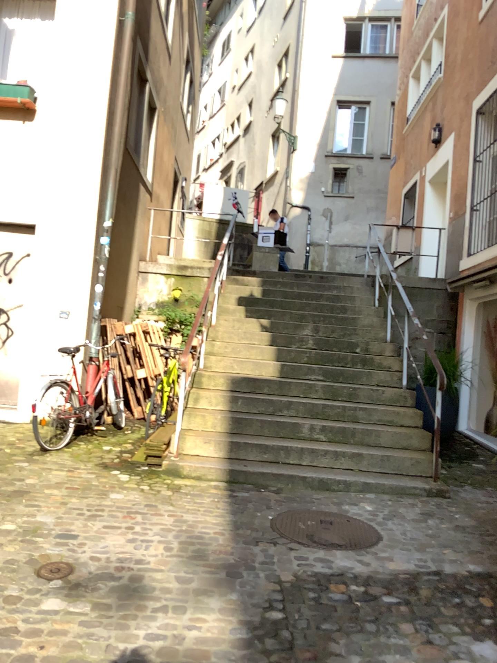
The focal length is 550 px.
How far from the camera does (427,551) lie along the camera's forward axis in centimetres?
329

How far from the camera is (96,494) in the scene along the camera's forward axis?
385cm

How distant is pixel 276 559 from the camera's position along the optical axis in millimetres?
3068

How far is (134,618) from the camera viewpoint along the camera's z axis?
2352mm

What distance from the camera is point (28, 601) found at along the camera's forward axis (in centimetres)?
244

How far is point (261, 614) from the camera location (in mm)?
2477

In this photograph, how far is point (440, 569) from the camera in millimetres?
3037

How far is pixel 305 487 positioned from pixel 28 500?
6.88ft

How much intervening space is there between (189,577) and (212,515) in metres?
0.91

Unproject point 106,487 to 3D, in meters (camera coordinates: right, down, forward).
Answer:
(-1.05, 1.15, 4.03)

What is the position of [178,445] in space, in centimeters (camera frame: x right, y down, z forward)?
(-62, 101, 480)

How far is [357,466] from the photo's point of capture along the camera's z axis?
15.8 ft

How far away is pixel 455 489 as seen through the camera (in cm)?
473

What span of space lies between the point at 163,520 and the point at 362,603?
4.57ft

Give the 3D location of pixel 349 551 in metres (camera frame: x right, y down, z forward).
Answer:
(0.59, 1.31, 3.24)
